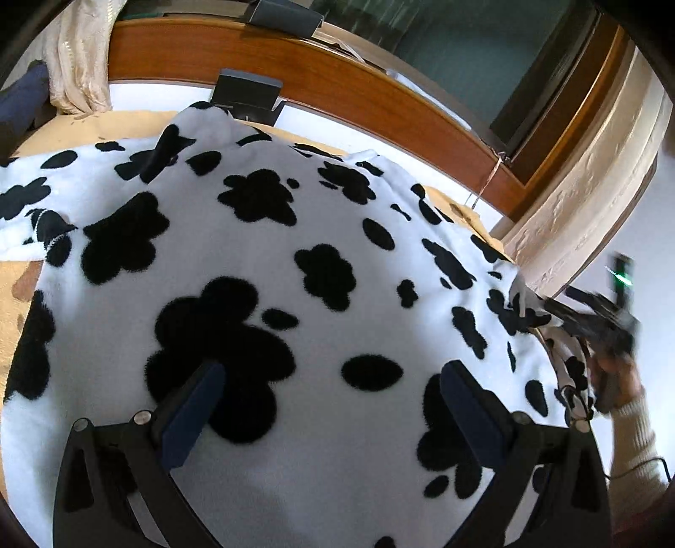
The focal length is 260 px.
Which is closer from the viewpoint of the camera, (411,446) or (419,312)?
(411,446)

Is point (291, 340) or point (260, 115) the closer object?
point (291, 340)

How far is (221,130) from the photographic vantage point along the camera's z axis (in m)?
0.233

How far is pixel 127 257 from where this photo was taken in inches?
4.64

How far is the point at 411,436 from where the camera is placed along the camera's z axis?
0.412 ft

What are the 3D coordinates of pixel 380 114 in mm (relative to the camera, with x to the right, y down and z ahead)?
(88, -310, 385)

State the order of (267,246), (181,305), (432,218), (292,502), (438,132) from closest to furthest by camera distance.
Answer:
1. (292,502)
2. (181,305)
3. (267,246)
4. (432,218)
5. (438,132)

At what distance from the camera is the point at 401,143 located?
0.441 meters

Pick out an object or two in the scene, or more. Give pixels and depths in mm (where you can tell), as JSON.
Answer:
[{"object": "window", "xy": [485, 55]}, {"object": "cream sleeve", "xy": [633, 439]}, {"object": "wooden headboard", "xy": [338, 84], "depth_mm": 330}, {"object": "dark grey box", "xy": [249, 95], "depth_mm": 299}, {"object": "tan bedsheet", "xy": [17, 304]}]

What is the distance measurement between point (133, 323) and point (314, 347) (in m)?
0.100

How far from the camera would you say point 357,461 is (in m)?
0.107

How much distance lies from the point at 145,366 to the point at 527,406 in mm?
296

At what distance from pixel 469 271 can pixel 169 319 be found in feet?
0.970

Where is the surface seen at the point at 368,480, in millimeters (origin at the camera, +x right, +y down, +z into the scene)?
(18, 97, 102)

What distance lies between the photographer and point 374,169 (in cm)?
34.3

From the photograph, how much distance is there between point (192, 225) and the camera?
15.3 cm

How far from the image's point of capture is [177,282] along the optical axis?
0.418 ft
